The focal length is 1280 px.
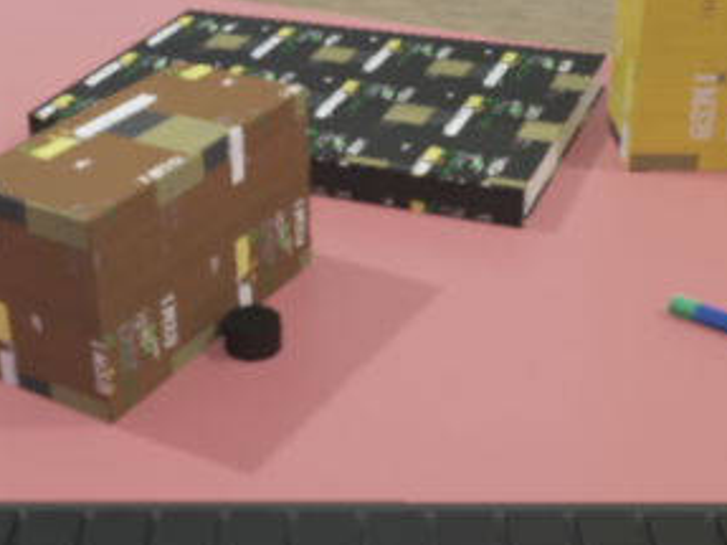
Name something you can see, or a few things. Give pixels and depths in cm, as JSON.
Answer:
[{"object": "box", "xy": [132, 234], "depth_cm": 40.3}, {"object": "book", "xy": [388, 107], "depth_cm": 60.5}, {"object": "cap", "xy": [252, 333], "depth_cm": 44.8}]

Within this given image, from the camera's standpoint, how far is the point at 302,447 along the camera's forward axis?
41.1cm

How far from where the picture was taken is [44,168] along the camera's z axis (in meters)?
0.414

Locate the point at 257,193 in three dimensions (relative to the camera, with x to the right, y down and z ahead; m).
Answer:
(-0.039, -0.029, 0.463)

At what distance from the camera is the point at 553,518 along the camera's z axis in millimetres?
357

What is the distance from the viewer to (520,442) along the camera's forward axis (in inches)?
16.28

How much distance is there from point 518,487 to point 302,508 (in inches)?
2.77

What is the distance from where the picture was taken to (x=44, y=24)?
2.557 feet

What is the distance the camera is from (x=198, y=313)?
449 mm

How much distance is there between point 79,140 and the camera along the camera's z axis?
1.422ft

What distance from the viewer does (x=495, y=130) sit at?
0.580 metres

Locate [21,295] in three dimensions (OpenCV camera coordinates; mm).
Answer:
(-113, 8, 415)
